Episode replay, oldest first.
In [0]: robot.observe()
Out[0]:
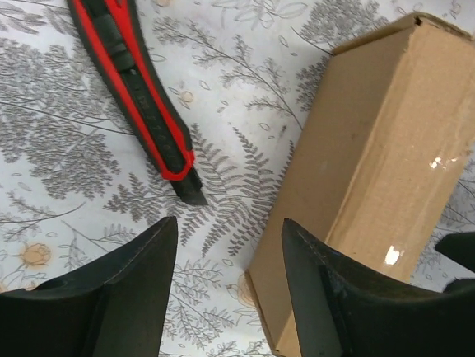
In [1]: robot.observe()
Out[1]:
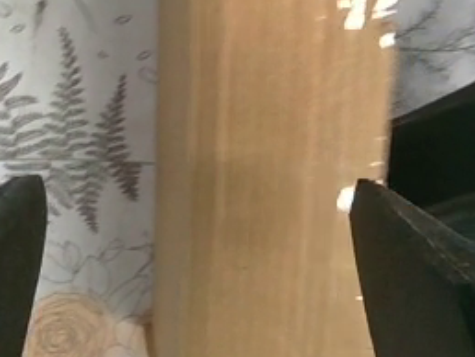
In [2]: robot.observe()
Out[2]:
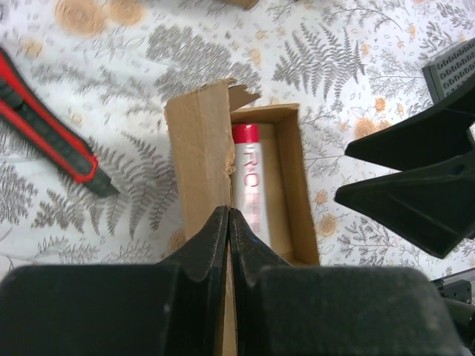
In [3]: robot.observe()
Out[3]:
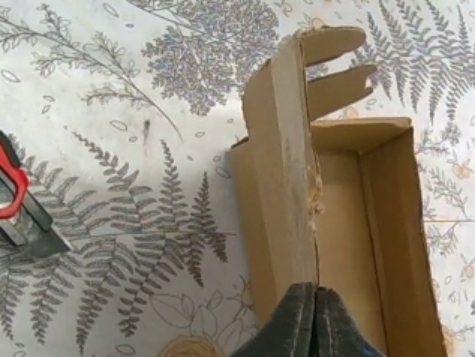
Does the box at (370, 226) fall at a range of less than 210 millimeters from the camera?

No.

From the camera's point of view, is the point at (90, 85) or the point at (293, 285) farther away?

That would be the point at (90, 85).

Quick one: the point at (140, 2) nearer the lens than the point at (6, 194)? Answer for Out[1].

No.

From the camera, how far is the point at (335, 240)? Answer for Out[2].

The point at (335, 240) sits about 384 millimeters away.

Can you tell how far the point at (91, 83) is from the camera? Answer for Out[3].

Approximately 302 millimeters.

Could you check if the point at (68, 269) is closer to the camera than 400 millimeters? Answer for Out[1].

Yes.

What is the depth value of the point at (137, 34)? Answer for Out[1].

It's 261 millimeters away.

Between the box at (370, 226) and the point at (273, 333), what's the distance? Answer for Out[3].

About 256 millimeters.

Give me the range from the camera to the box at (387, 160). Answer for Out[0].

The depth is 152 millimeters.

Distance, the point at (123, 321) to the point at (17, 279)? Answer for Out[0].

Best guess: 214 millimeters.

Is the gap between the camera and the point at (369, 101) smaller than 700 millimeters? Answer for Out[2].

Yes.

